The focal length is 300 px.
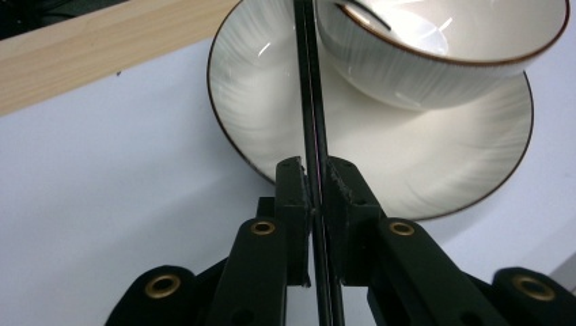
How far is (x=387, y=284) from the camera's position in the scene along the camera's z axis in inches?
2.55

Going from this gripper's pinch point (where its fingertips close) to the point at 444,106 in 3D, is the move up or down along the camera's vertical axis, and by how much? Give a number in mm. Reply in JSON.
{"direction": "up", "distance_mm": 34}

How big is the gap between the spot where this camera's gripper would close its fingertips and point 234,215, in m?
0.06

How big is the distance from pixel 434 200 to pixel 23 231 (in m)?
0.21

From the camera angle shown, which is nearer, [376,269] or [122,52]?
[376,269]

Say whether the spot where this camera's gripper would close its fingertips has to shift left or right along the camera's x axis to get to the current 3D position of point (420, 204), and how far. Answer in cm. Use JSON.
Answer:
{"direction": "right", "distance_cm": 5.6}

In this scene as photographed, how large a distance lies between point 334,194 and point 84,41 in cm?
25.5

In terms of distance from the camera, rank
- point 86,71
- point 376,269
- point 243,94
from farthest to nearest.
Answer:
point 86,71, point 243,94, point 376,269

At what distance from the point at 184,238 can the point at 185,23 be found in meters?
0.18

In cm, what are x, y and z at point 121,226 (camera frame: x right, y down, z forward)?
(-8.8, 3.3, 15.5)

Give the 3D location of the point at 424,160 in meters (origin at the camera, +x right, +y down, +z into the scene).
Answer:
(0.078, -0.001, 0.167)

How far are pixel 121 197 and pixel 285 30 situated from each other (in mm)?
146

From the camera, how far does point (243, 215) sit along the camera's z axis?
0.16 m

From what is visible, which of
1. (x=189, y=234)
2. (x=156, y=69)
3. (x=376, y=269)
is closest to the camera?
(x=376, y=269)

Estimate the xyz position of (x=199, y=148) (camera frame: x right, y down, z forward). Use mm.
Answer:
(-53, -9, 175)

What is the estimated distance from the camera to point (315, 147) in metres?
0.11

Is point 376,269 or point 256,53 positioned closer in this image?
point 376,269

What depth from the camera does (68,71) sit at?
21.8cm

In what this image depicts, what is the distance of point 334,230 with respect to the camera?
0.265 ft

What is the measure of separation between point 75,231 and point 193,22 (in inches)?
7.17

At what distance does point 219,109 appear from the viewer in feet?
0.49

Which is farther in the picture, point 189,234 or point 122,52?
point 122,52

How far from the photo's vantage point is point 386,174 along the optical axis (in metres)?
0.16

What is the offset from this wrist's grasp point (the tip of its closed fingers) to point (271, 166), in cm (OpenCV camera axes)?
(-1.8, -0.6, 3.7)

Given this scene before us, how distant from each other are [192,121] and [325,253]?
5.03 inches

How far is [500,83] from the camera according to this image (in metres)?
0.13

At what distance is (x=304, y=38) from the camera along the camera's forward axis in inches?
5.10
